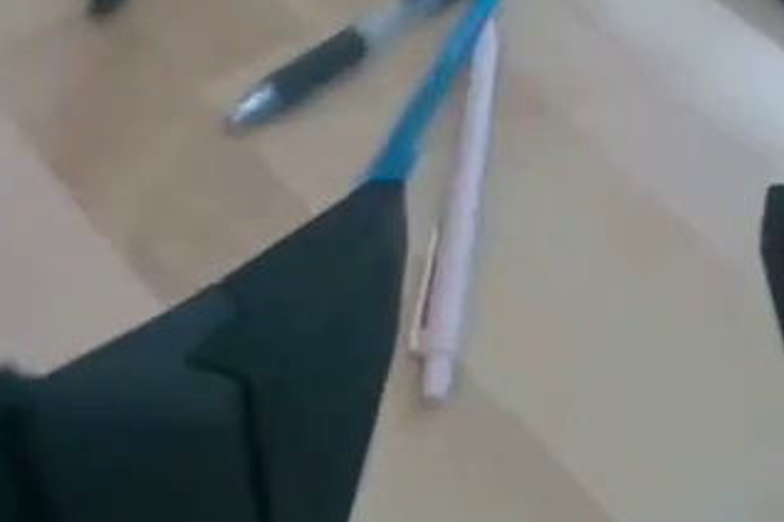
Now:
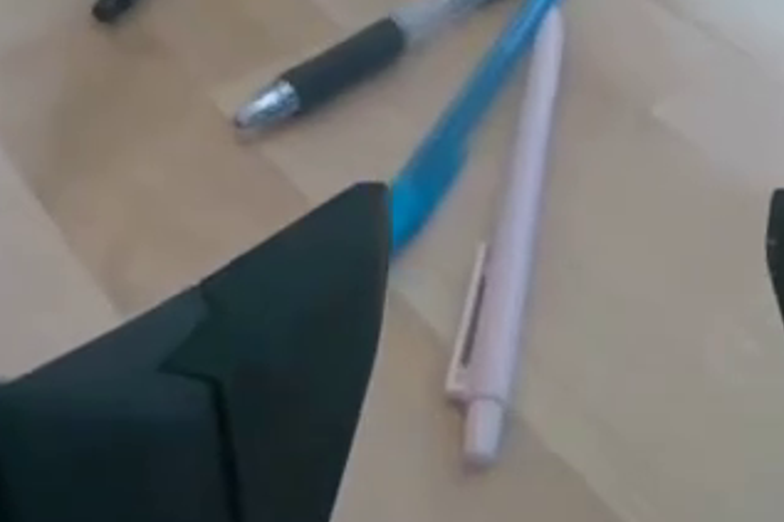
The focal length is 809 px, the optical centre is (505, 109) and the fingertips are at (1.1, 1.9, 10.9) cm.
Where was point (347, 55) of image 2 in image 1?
[319, 60]
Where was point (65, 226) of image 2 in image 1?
[89, 210]
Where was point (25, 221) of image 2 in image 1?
[55, 205]
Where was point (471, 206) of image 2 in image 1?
[425, 195]
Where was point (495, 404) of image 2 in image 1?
[447, 357]
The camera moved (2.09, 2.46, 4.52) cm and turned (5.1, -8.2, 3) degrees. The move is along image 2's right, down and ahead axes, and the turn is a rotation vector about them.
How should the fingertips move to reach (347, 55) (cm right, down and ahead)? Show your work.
In image 1: (319, 60)
Lens distortion: small
With the camera's turn undone = (319, 60) rotated by (-5.1, 8.2, -3) degrees = (438, 139)
Parallax in x = 438 - 347 = 91 px
Pixels from centre = 438 - 505 = -67 px
Depth = (focal length × move right - pixels from centre × move ahead) / parallax = (809 × 2.09 - (-67) × 4.52) / 91 = (1690.81 - (-302.84)) / 91 = 1993.65 / 91 = 21.9 cm
Right of the camera = (x - centre x) × depth / focal length = (347 - 505) × 21.9 / 809 = -4.3 cm
Down from the camera = (y - centre y) × depth / focal length = (55 - 109) × 21.9 / 809 = -1.5 cm
From the fingertips = (right, down, depth) - fingertips = (-4.3, -1.5, 21.9) - (1.1, 1.9, 10.9) = (-5.4, -3.4, 11.0) cm
Between the fingers? no
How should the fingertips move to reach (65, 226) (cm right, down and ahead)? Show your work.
In image 1: (89, 210)
Lens distortion: small
With the camera's turn undone = (89, 210) rotated by (-5.1, 8.2, -3) degrees = (228, 294)
Parallax in x = 228 - 65 = 163 px
Pixels from centre = 228 - 505 = -277 px
Depth = (focal length × move right - pixels from centre × move ahead) / parallax = (809 × 2.09 - (-277) × 4.52) / 163 = (1690.81 - (-1252.04)) / 163 = 2942.85 / 163 = 18.1 cm
Right of the camera = (x - centre x) × depth / focal length = (65 - 505) × 18.1 / 809 = -9.8 cm
Down from the camera = (y - centre y) × depth / focal length = (226 - 109) × 18.1 / 809 = 2.6 cm
From the fingertips = (right, down, depth) - fingertips = (-9.8, 2.6, 18.1) - (1.1, 1.9, 10.9) = (-10.9, 0.7, 7.2) cm
Between the fingers? no
